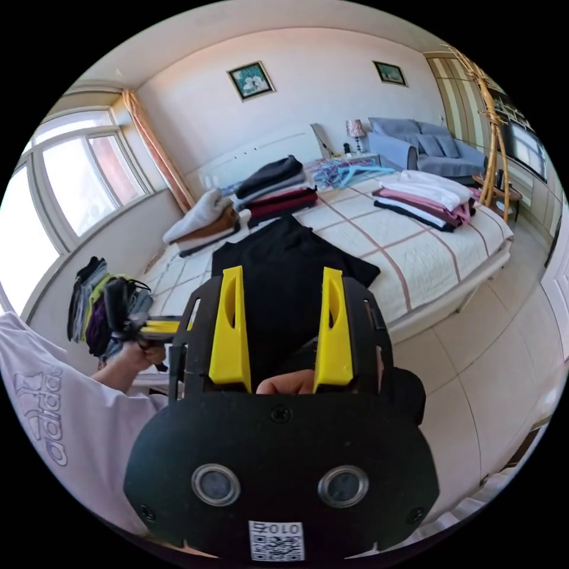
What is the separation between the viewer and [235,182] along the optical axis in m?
1.780

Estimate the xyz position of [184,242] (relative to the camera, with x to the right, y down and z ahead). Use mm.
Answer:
(-461, -222, 670)

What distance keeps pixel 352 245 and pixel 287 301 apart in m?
0.218

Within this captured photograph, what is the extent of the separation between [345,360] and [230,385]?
0.050 metres

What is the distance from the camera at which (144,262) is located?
103.5 centimetres

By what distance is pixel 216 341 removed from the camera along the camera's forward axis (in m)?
0.071

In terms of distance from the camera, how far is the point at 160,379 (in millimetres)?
394

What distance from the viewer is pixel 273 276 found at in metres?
0.385

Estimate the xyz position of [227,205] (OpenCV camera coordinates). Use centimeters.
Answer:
(-27.5, -40.8, 71.5)

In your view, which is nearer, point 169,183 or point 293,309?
point 293,309

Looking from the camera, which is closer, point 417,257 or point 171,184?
point 417,257

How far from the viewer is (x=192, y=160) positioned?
5.008 feet

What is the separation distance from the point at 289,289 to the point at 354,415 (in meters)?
0.306

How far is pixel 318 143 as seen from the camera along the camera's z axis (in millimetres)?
1521

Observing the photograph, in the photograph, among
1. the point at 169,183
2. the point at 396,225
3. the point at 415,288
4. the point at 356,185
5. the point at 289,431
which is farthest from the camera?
the point at 169,183

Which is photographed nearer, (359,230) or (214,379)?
(214,379)

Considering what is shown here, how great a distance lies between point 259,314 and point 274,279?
0.293ft

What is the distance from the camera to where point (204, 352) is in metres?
0.067

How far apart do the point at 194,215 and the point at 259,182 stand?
11.92 inches

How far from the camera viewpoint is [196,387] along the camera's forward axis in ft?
0.181

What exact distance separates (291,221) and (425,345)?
0.794 m

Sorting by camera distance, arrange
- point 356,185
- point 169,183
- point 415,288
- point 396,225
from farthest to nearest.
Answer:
point 169,183, point 356,185, point 396,225, point 415,288

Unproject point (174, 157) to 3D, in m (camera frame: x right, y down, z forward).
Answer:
(-1.390, -1.678, 1.417)
